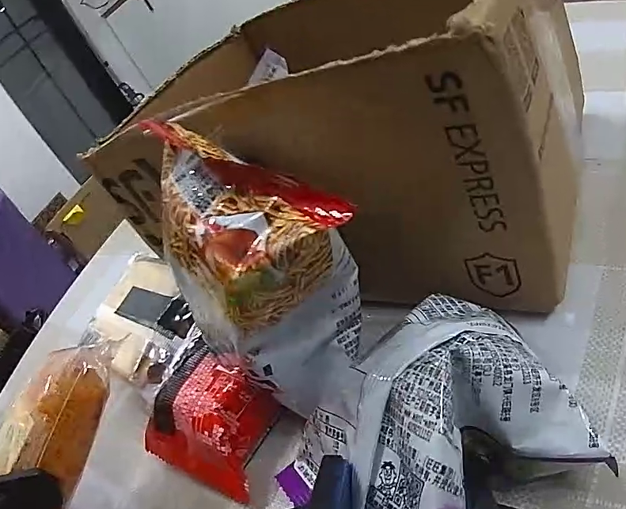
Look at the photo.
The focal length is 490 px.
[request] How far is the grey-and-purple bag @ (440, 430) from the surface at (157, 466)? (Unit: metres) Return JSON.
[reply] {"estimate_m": 0.144}
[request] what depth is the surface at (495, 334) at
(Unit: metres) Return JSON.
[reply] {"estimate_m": 0.113}
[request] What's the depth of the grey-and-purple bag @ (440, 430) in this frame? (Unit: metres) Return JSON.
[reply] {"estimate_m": 0.095}
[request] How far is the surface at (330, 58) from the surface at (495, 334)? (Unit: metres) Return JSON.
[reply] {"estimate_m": 0.241}
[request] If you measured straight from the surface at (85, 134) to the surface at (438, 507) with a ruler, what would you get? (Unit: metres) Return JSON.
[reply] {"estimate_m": 3.110}
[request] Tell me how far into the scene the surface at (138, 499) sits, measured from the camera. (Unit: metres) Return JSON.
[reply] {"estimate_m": 0.180}
